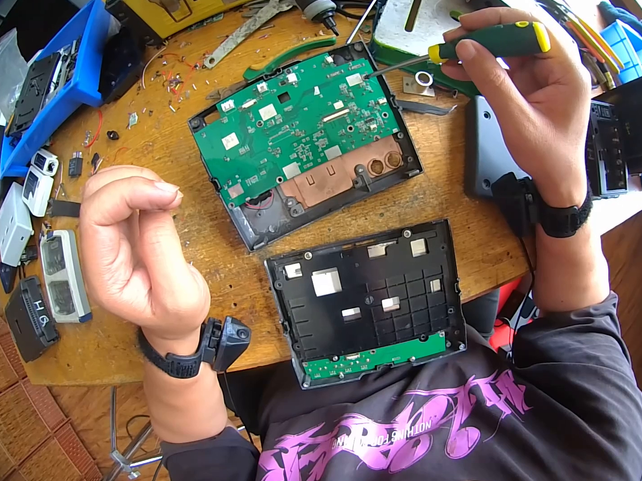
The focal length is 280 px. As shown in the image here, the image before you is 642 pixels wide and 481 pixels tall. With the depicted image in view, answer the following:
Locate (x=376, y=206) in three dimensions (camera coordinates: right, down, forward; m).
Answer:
(0.055, -0.035, 0.274)

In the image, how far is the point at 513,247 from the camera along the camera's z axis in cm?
26.9

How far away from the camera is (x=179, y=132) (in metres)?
0.280

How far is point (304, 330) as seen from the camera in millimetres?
281

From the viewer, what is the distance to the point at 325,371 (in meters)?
0.284

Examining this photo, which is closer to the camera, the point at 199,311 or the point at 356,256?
the point at 199,311

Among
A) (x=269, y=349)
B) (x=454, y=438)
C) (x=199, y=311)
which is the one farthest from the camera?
(x=269, y=349)

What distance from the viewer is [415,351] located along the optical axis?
273 millimetres

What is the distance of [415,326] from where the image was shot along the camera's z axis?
0.272 m

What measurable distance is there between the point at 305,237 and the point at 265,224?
42mm

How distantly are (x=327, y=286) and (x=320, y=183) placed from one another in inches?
4.00

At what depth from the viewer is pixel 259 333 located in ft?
0.963

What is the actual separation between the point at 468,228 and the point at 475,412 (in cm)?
20.3

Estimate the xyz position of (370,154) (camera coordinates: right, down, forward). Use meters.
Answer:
(0.048, -0.085, 0.261)

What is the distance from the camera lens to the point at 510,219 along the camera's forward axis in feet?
0.715

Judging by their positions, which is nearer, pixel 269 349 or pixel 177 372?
pixel 177 372

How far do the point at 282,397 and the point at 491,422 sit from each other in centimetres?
29.6

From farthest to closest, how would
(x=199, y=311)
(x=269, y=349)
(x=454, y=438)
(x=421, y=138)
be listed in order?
(x=269, y=349) > (x=421, y=138) > (x=454, y=438) > (x=199, y=311)

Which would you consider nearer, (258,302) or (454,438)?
(454,438)

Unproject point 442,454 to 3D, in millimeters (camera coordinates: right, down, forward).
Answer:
(108, 200, 181)

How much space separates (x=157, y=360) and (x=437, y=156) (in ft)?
1.094

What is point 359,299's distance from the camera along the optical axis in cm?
27.3

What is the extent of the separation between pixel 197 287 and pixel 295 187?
146 mm
